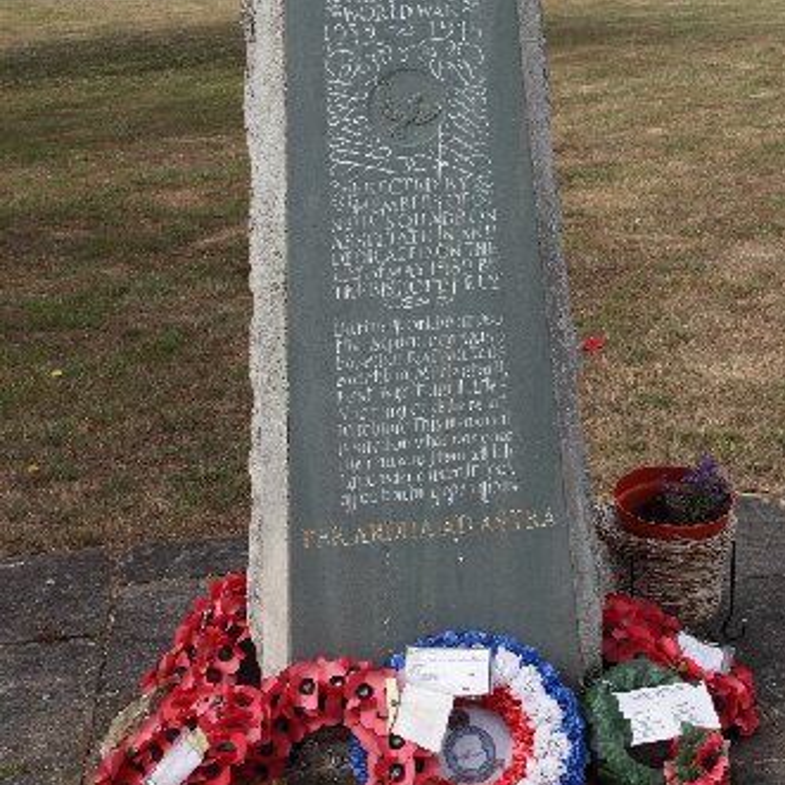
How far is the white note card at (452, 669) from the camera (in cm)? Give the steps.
Opposite edges: (402, 673), (490, 673)
Actual size ≈ 20.9 cm
Apparent size = 490 − 402 = 88 px
Focal length ≈ 1600 px
Distance = focal length × actual size ÷ apparent size = 1600 × 20.9 ÷ 88 = 380.0 cm
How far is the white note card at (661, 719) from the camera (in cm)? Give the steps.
Opposite edges: (624, 720), (712, 701)
Actual size ≈ 22.0 cm
Apparent size = √((712 − 624)² + (720 − 701)²) = 90 px
Distance = focal length × actual size ÷ apparent size = 1600 × 22.0 ÷ 90 = 391.1 cm
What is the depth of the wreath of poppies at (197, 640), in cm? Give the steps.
Opposite edges: (216, 578), (216, 685)
Actual size ≈ 27.3 cm
Apparent size = 685 − 578 = 107 px
Distance = focal length × actual size ÷ apparent size = 1600 × 27.3 ÷ 107 = 408.2 cm
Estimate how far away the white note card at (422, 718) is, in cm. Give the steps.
Opposite edges: (429, 688), (414, 745)
Actual size ≈ 13.5 cm
Apparent size = √((429 − 414)² + (745 − 688)²) = 59 px
Distance = focal length × actual size ÷ apparent size = 1600 × 13.5 ÷ 59 = 366.1 cm
